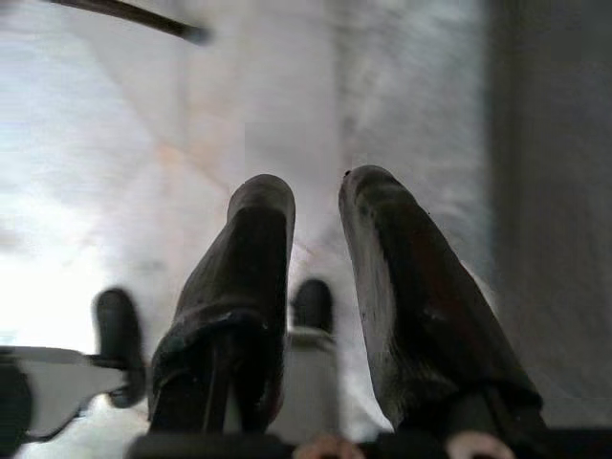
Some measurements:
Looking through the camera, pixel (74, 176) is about 65.9 cm away.
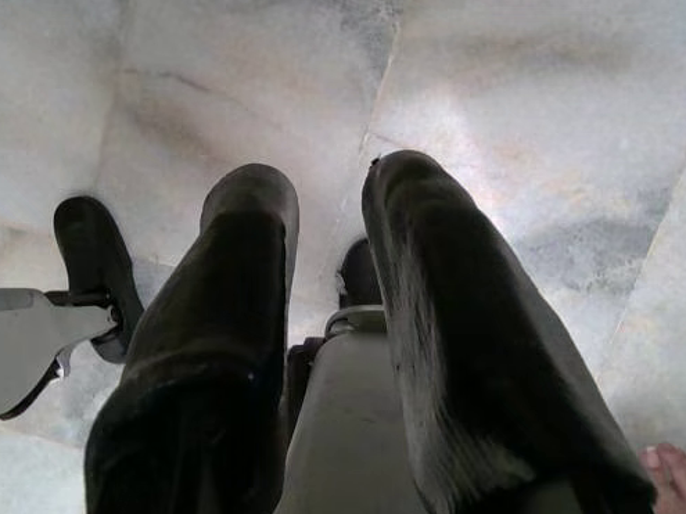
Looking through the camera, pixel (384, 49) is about 58.7 cm away.
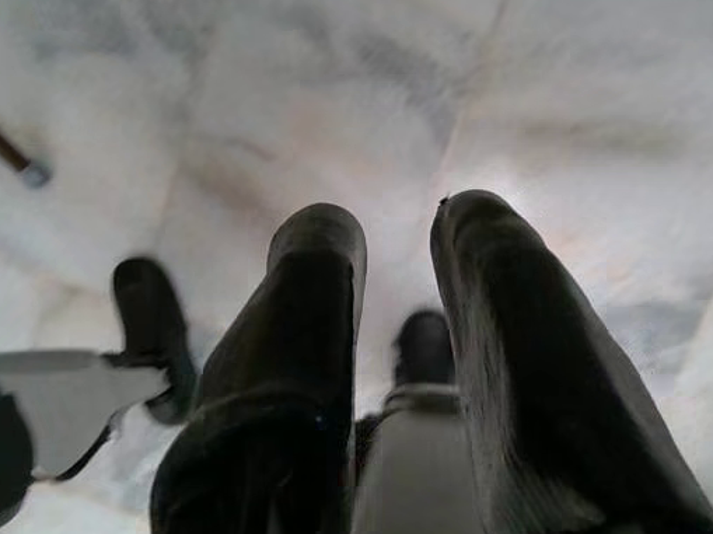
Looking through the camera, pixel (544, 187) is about 60.3 cm away.
